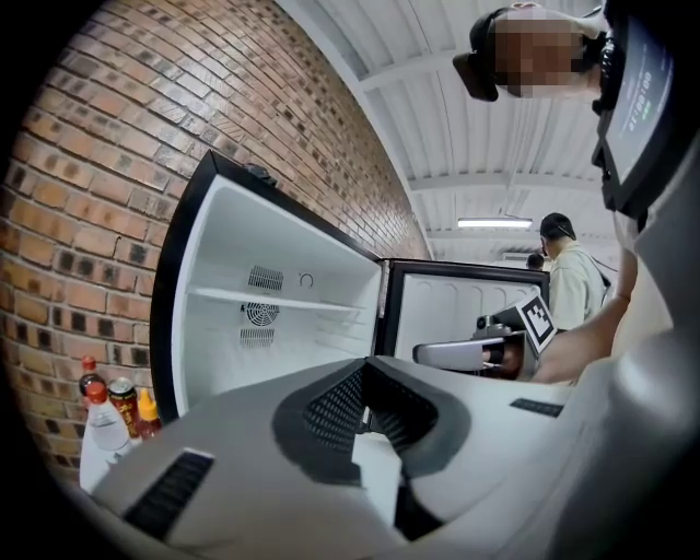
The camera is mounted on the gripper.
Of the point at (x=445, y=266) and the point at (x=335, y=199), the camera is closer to the point at (x=445, y=266).
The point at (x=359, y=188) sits 94.1 centimeters from the camera.
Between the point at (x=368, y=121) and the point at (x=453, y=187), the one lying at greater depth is the point at (x=453, y=187).
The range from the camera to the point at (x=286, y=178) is 52.1 centimeters.
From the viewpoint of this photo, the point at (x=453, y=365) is 13.7 centimeters away.
